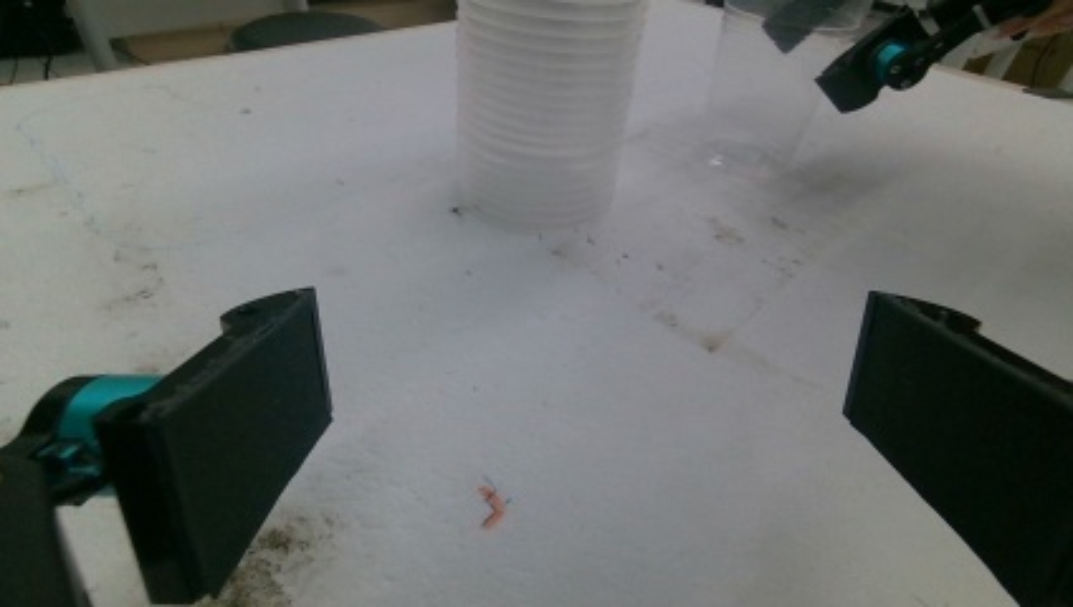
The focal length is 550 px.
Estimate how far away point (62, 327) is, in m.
0.17
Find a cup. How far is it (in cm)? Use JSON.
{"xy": [545, 49], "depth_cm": 18.5}
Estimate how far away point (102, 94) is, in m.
0.30
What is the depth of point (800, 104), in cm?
26.5
